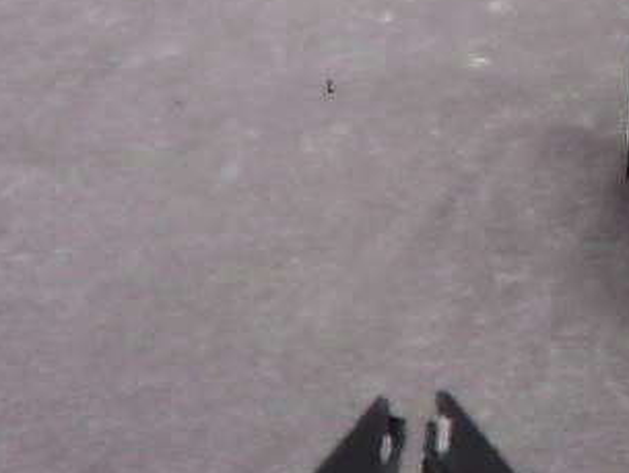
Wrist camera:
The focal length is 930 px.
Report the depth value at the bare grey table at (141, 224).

0.391m

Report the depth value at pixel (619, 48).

0.465m

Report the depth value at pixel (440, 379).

0.294m

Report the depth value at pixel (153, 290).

0.353m

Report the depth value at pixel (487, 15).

0.522m

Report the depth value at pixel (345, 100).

0.459m

